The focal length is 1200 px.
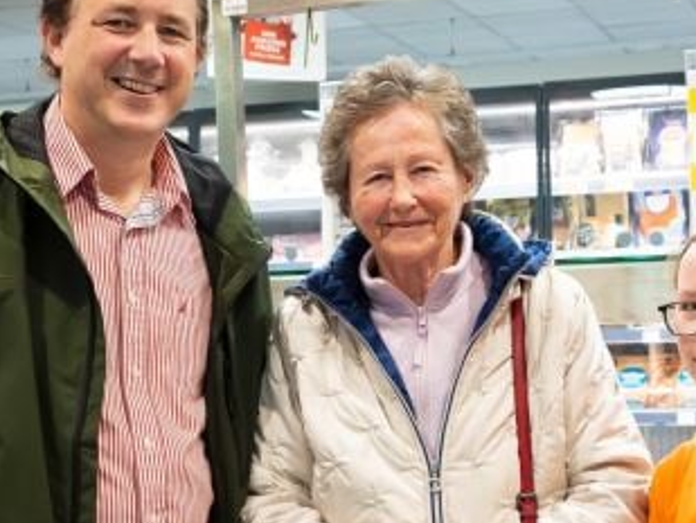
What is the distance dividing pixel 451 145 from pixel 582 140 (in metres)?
3.29

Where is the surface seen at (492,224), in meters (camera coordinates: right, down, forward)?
(0.23, -0.06, 1.90)

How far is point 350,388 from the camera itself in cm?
180

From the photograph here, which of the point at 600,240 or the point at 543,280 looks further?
the point at 600,240

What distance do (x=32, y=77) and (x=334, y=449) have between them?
1269 centimetres

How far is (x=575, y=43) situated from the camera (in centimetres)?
1161

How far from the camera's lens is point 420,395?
70.1 inches

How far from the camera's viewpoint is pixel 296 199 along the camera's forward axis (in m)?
5.62

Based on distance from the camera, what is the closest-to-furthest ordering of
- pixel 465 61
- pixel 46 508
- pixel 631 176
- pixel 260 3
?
1. pixel 46 508
2. pixel 260 3
3. pixel 631 176
4. pixel 465 61

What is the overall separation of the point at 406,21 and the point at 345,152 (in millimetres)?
9038

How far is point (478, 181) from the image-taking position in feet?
6.21

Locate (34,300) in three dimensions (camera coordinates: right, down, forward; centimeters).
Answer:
(-44, 6, 177)

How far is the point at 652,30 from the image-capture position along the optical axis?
11.1 metres

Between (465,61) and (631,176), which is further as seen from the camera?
(465,61)

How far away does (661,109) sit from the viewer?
15.9ft

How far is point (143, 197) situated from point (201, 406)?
1.11 ft

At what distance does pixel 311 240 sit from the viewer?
5.89 metres

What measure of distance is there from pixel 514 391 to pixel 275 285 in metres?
0.97

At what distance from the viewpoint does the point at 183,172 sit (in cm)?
199

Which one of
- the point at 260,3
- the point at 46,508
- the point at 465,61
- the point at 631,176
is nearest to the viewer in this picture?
the point at 46,508

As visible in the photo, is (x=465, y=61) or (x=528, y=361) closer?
(x=528, y=361)

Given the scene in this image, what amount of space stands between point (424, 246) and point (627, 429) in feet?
1.34

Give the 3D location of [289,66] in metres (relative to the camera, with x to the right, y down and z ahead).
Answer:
(-0.25, -0.87, 5.50)
